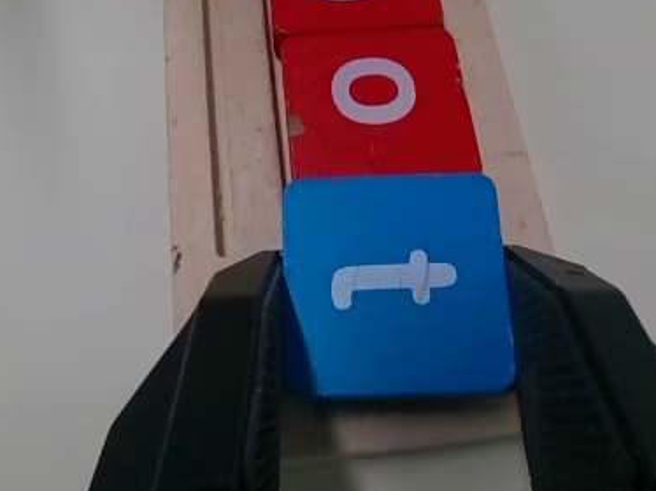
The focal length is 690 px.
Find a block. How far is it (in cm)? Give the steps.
Position in the image: (395, 269)
Endpoints: (396, 178), (402, 397)
Apparent size = √((402 − 396)² + (397 − 178)²) = 219 px
Actual size ≈ 2.9 cm
Distance from the camera = focal length × actual size / apparent size = 690 × 2.9 / 219 = 9.1 cm
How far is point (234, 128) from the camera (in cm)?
11.2
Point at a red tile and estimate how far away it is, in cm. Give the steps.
Position in the image: (376, 102)
Endpoints: (289, 108), (466, 98)
Apparent size = √((466 − 289)² + (108 − 98)²) = 177 px
Actual size ≈ 2.8 cm
Distance from the camera = focal length × actual size / apparent size = 690 × 2.8 / 177 = 10.9 cm
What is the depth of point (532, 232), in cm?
10.8
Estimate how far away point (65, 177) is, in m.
0.12
